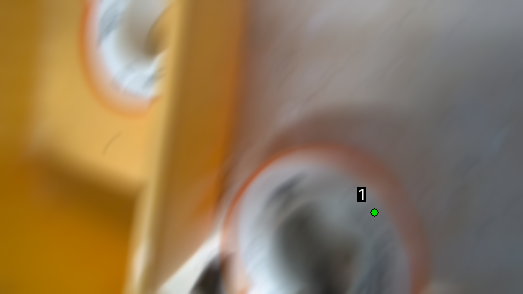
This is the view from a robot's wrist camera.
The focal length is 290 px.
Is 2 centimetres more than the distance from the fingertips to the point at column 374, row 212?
no
